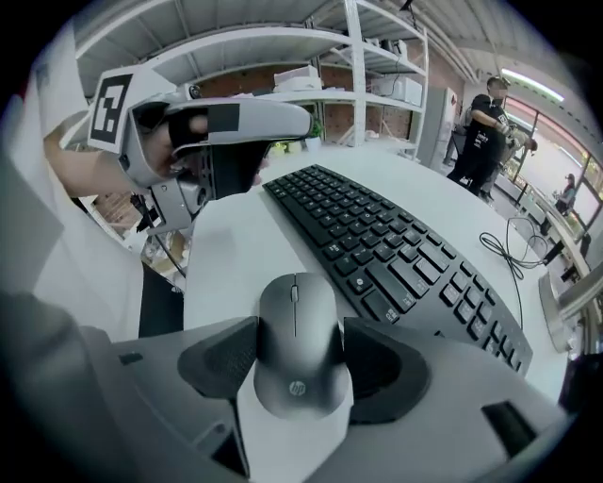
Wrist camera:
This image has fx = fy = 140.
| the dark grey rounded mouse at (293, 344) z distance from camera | 3.2 in |
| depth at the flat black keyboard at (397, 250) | 4.9 in |
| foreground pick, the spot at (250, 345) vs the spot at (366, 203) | the spot at (250, 345) |
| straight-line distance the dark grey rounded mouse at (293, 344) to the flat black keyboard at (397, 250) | 4.9 in |
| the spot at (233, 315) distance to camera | 5.0 in |
